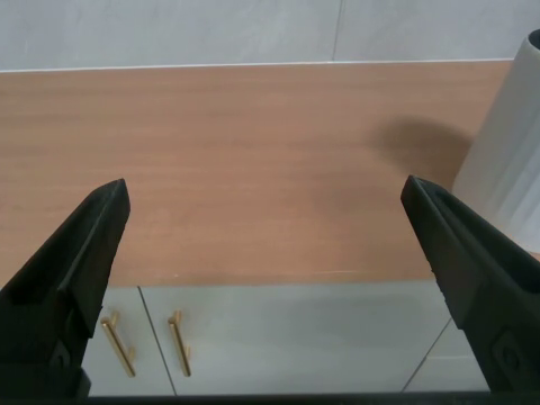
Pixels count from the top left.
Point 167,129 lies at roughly 612 millimetres from the camera.
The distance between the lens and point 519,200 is 406 millimetres.
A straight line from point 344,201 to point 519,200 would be 187 millimetres long.
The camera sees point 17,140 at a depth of 572 millimetres.
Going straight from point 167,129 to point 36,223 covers 264 millimetres.
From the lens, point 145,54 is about 805 millimetres away.
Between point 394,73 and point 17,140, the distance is 770 millimetres.
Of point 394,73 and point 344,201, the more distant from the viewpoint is point 394,73.
